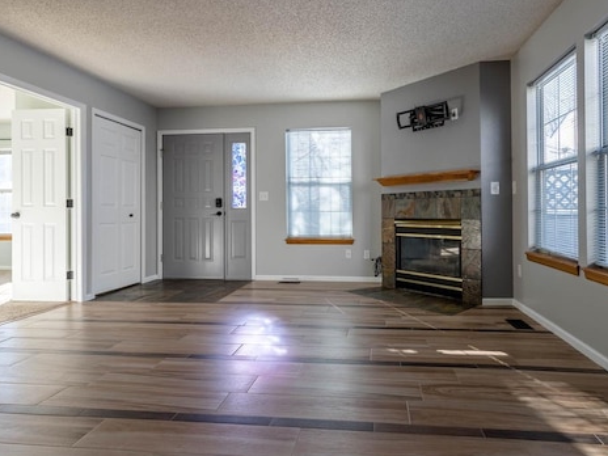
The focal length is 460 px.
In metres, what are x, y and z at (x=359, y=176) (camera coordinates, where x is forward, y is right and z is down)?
(5.73, 0.71, -0.65)

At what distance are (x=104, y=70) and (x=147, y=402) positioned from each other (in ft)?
11.9

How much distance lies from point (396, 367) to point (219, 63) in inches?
127

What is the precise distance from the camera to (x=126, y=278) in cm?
560

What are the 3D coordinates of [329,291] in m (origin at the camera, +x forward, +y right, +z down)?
(5.08, 0.29, 0.71)

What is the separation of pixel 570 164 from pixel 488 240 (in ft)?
4.40

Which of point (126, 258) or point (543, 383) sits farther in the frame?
point (126, 258)

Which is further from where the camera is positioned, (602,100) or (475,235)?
(475,235)

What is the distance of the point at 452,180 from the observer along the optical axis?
441cm

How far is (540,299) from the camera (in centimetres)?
347

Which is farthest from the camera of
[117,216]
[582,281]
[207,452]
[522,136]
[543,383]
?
[117,216]

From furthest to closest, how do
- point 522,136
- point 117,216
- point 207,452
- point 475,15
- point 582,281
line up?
point 117,216 > point 522,136 > point 475,15 > point 582,281 > point 207,452

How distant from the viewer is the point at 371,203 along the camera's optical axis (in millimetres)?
5709

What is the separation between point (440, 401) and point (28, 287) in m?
4.35

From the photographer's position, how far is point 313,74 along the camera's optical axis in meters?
4.63

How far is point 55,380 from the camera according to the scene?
7.96 feet

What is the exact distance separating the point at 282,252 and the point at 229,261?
2.40 ft

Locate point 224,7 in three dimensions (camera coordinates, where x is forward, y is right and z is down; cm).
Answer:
(316, -54, -151)

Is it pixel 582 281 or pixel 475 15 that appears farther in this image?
pixel 475 15

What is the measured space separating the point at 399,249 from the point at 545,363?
274 cm

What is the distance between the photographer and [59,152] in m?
4.68

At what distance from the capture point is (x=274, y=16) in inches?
130

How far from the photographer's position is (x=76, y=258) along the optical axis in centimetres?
469
